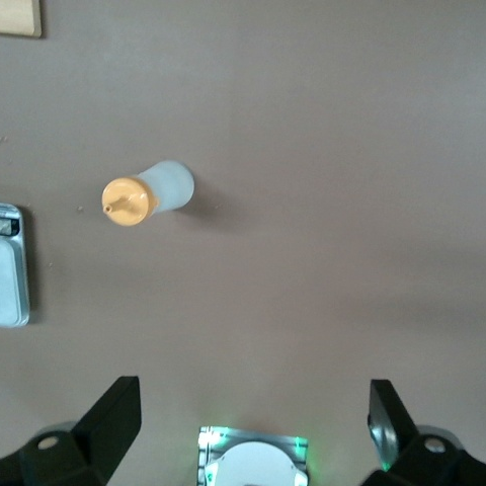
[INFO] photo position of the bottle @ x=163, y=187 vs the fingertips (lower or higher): higher
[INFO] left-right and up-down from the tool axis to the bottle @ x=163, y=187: 13cm left, 9cm up
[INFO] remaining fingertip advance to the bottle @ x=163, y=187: 33cm
